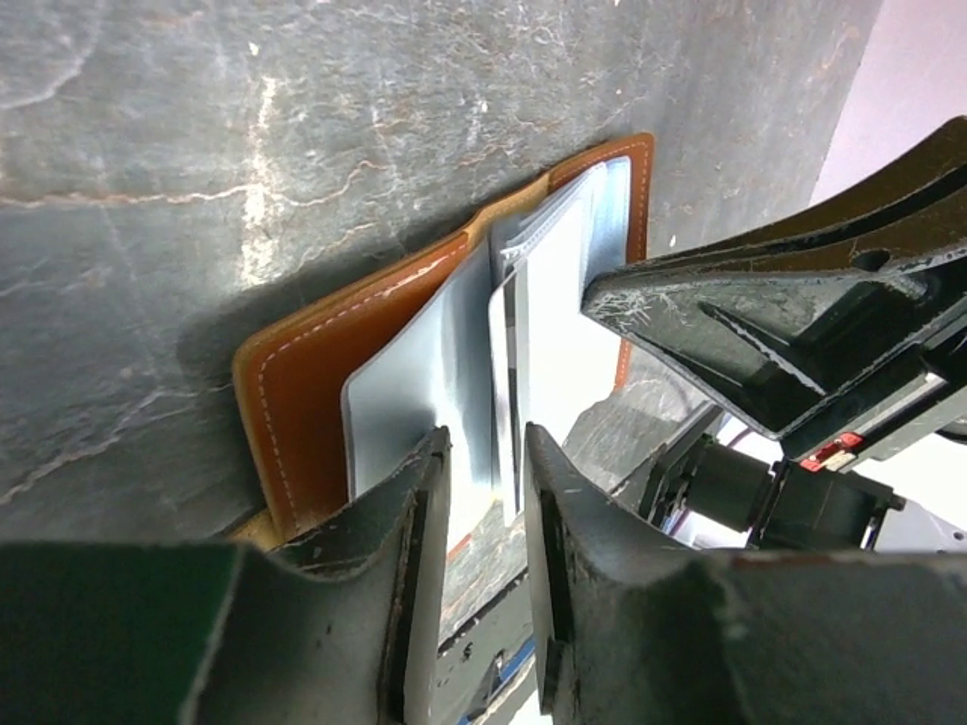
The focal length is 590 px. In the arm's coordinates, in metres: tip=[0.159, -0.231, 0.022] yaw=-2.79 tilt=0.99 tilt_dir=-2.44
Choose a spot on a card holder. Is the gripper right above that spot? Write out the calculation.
Card holder: pixel (293, 369)
Going straight down, the gripper lands at: (448, 425)
Gap right in the image: about -0.041 m
Gap up in the image: about 0.040 m
Image right, in the arm's axes = (cos(yaw), sin(yaw)) = (cos(-2.79), sin(-2.79)) = (-0.939, -0.344)
Image up, in the arm's axes = (-sin(yaw), cos(yaw)) = (0.344, -0.939)
Move = gap right * image right + gap up * image up = -0.041 * (-0.939, -0.344) + 0.040 * (0.344, -0.939) = (0.052, -0.023) m
New position = tip + move = (0.159, -0.231) + (0.052, -0.023) = (0.211, -0.254) m
Length of the move = sqrt(0.052^2 + (-0.023)^2) = 0.057 m
Lined up (within 0.02 m)? 0.057 >= 0.02, so no
